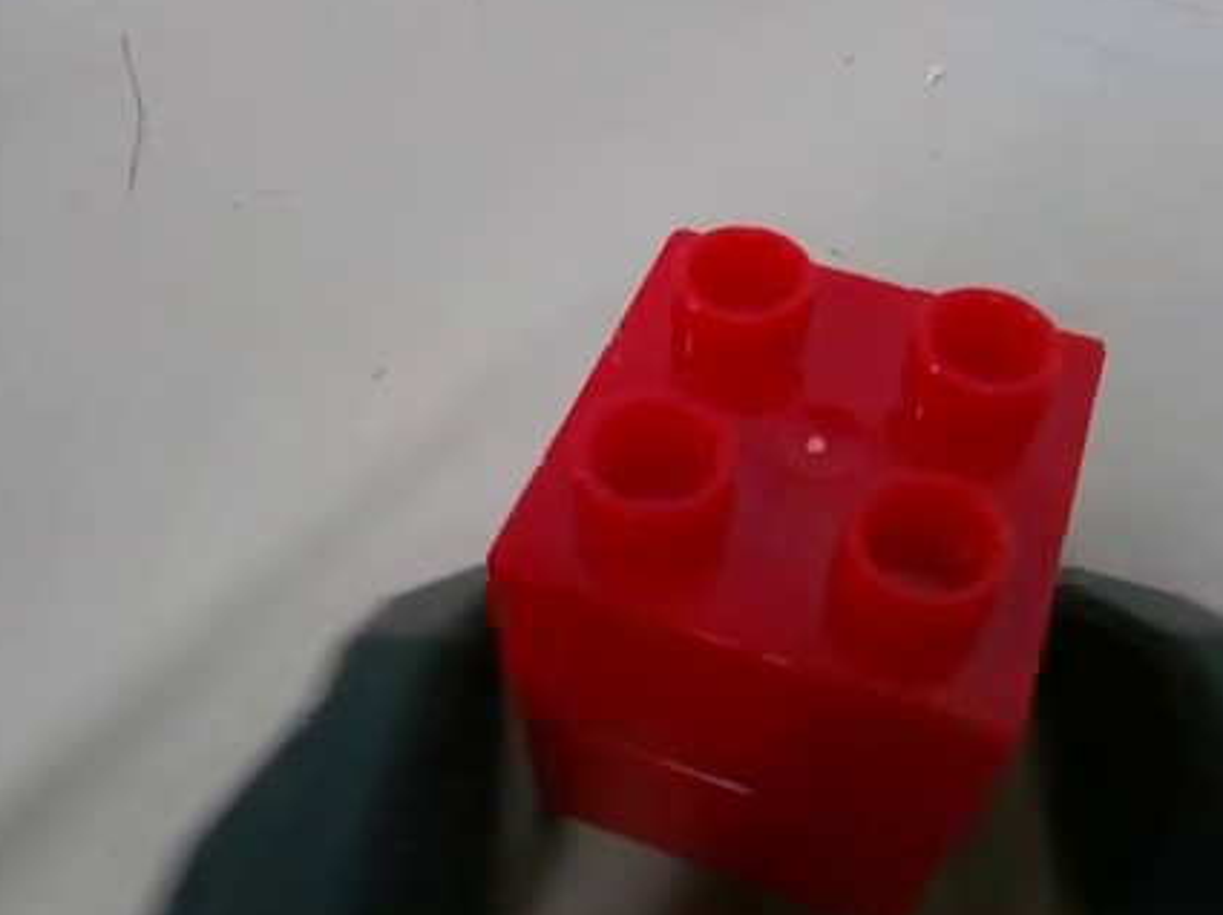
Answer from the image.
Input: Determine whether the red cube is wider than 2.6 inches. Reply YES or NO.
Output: NO.
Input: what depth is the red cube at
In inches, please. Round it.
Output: 3 inches.
